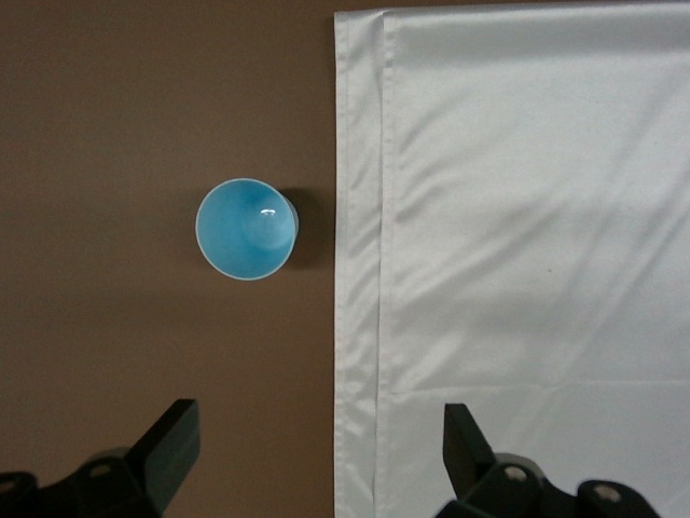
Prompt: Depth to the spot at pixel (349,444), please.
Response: The spot at pixel (349,444) sits about 429 mm away.

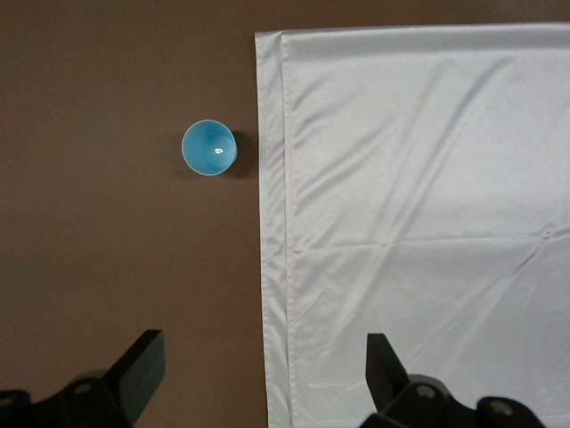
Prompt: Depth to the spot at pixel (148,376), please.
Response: The spot at pixel (148,376) sits about 135 mm away.

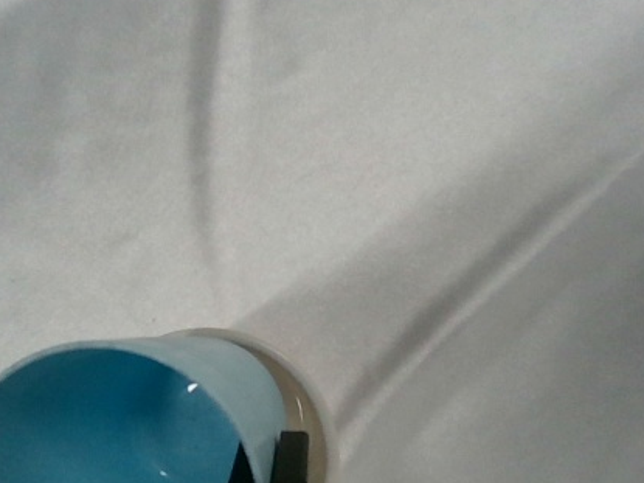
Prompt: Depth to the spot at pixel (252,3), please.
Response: The spot at pixel (252,3) sits about 330 mm away.

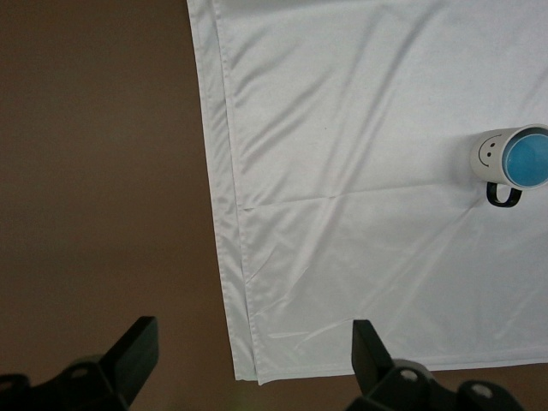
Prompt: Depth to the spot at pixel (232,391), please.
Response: The spot at pixel (232,391) sits about 645 mm away.

